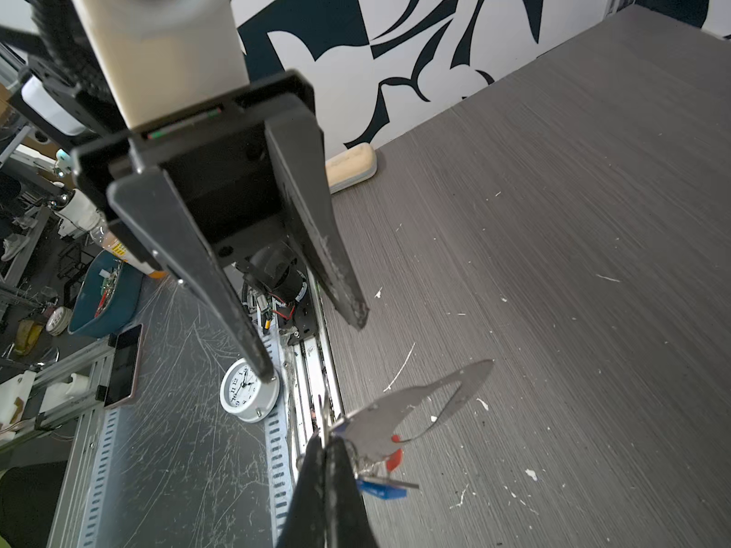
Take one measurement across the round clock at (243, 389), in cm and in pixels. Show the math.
Actual size ≈ 9.3 cm
Edge pixels: (223, 379), (274, 405)
Size in the image = √((274 − 223)² + (405 − 379)²) = 57 px
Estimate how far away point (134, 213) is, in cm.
10.7
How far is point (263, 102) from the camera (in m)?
0.135
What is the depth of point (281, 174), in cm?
13.0
